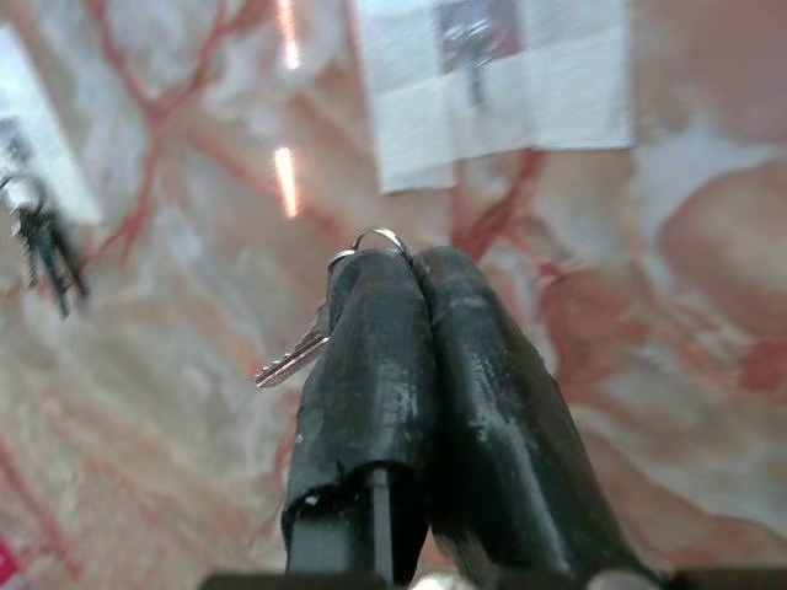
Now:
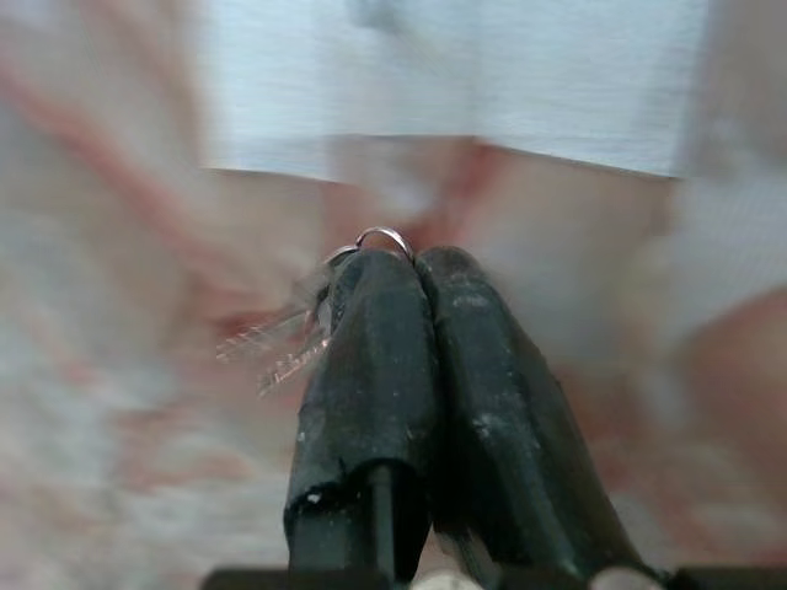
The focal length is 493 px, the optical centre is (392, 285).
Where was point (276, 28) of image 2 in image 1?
[416, 111]
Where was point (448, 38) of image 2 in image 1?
[510, 103]
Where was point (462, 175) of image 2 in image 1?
[524, 169]
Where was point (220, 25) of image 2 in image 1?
[384, 113]
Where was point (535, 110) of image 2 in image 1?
[558, 130]
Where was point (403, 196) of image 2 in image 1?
[492, 187]
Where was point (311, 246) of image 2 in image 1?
[437, 228]
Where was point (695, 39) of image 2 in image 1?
[627, 87]
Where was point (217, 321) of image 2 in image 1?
hidden
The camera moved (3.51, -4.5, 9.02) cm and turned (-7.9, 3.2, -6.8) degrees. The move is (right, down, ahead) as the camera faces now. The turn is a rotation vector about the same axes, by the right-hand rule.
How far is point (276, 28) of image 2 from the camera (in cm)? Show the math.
Match in image 1: (416, 111)
Lens distortion: small
Corrected for the turn = (416, 111) rotated by (7.9, -3.2, 6.8) degrees = (415, 34)
Shift in x = 415 − 276 = 139 px
Pixels from centre = 415 − 392 = 23 px
Depth = (focal length × move right − pixels from centre × move ahead) / shift = (493 × 3.51 − 23 × 9.02) / 139 = (1730.43 − 207.46) / 139 = 1522.97 / 139 = 11.0 cm
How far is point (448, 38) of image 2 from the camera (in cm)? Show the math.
Match in image 1: (510, 103)
Lens distortion: small
Corrected for the turn = (510, 103) rotated by (7.9, -3.2, 6.8) degrees = (513, 39)
Shift in x = 513 − 448 = 65 px
Pixels from centre = 513 − 392 = 121 px
Depth = (focal length × move right − pixels from centre × move ahead) / shift = (493 × 3.51 − 121 × 9.02) / 65 = (1730.43 − 1091.42) / 65 = 639.01 / 65 = 9.8 cm
